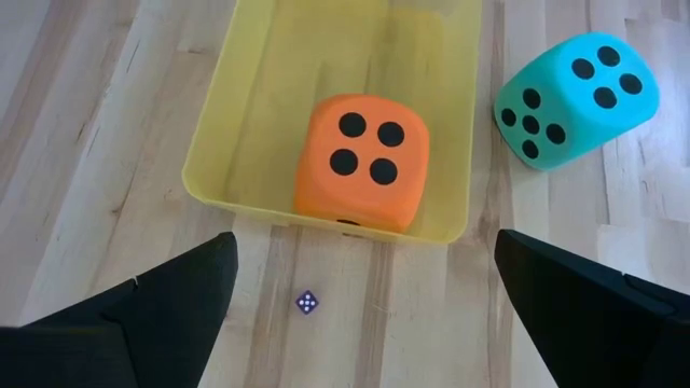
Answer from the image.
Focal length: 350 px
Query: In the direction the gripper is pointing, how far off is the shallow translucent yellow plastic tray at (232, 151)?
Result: 192 mm
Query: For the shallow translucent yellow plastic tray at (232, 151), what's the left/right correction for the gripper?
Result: 101 mm to the left
